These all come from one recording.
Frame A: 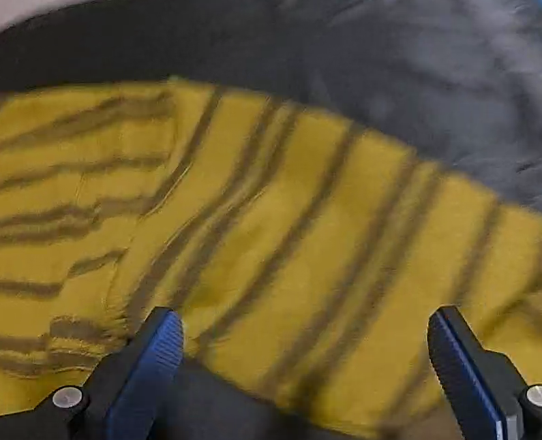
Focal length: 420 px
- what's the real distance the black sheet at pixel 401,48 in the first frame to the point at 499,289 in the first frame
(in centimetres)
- approx. 21.6 cm
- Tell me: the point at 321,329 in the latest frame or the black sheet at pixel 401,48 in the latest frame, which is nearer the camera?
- the point at 321,329 in the latest frame
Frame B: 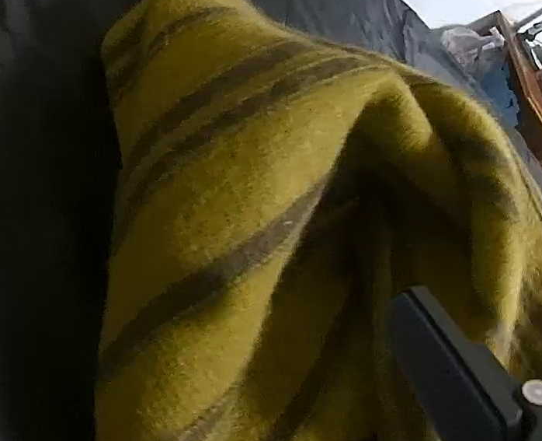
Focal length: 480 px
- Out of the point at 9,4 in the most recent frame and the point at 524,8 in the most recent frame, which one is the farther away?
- the point at 524,8 in the most recent frame
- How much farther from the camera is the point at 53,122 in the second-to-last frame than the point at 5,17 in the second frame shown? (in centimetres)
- 14.0 cm
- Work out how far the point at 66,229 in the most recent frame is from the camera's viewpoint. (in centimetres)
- approx. 17.0 cm
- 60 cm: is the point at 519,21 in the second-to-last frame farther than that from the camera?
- no
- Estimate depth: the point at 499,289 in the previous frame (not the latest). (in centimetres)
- approx. 20.0 cm
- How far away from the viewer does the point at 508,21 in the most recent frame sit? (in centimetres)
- approx. 151.7 cm
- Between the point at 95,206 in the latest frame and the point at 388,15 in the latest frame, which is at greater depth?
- the point at 388,15 in the latest frame
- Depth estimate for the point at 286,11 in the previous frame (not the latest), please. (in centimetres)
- approx. 36.1 cm
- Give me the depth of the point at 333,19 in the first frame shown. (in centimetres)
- approx. 34.5 cm
